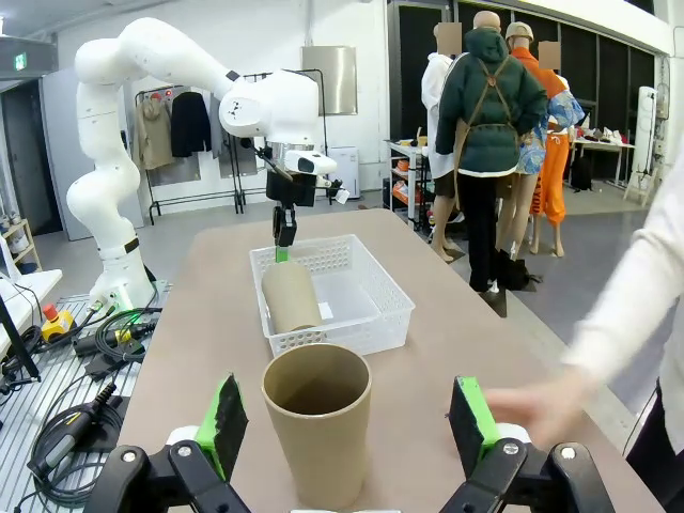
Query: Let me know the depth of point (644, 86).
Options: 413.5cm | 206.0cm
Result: 413.5cm
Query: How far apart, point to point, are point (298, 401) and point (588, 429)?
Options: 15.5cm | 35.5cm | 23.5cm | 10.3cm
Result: 35.5cm
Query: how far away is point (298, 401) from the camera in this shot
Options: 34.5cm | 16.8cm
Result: 34.5cm
